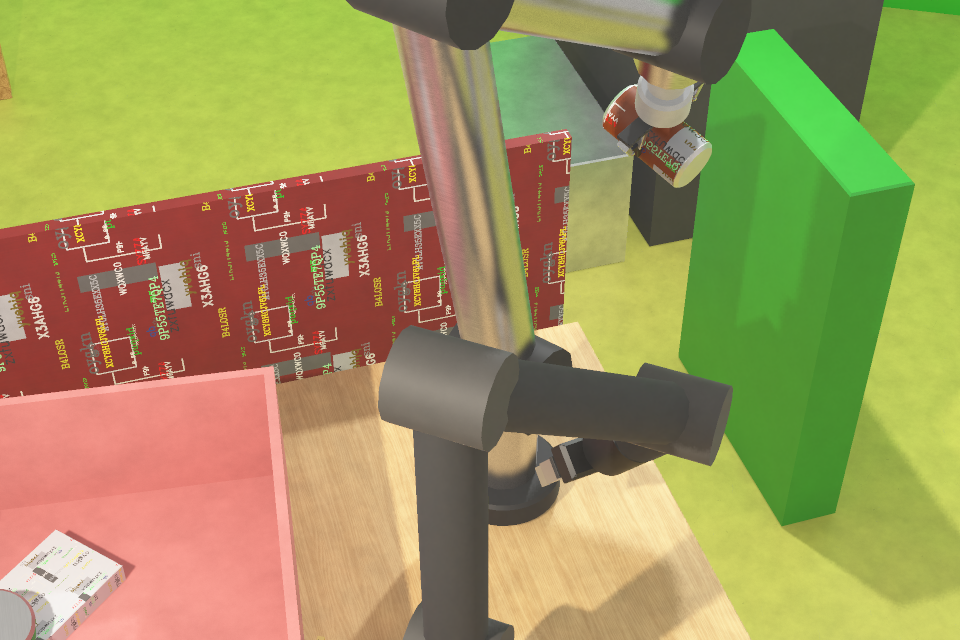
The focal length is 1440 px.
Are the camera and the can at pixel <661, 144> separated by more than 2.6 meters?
no
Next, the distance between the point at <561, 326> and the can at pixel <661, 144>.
0.37 meters
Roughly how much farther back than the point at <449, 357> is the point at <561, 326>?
0.86 meters
